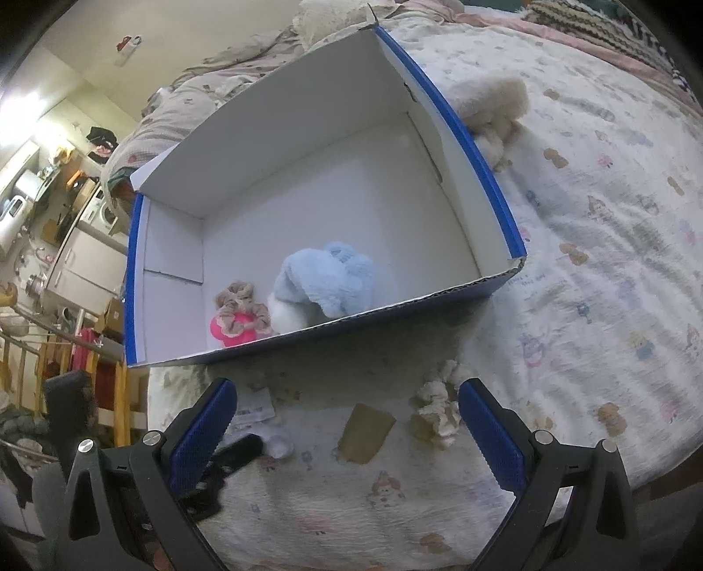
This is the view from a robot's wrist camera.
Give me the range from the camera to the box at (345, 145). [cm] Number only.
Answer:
27.0
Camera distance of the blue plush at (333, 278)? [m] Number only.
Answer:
0.169
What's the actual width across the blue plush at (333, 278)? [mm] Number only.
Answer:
69
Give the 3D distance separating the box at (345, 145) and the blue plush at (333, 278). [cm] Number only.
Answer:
19.3
